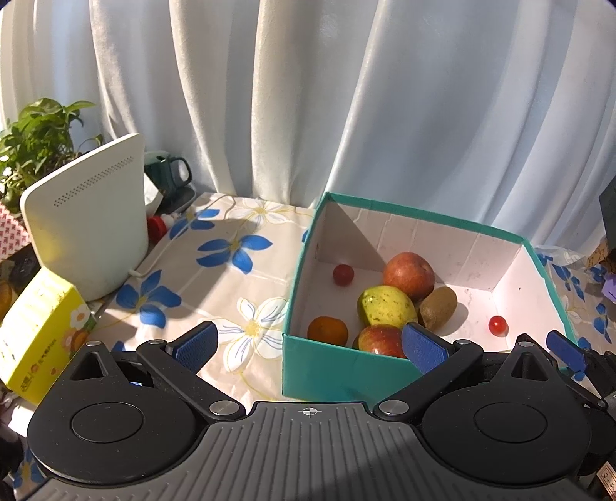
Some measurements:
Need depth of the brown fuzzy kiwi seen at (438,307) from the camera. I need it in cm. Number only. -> 29.8
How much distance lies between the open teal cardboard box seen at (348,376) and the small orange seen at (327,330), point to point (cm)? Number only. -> 7.6
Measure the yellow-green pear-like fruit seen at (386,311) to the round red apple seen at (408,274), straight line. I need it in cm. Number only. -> 6.6
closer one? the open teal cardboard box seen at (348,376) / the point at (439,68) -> open teal cardboard box seen at (348,376)
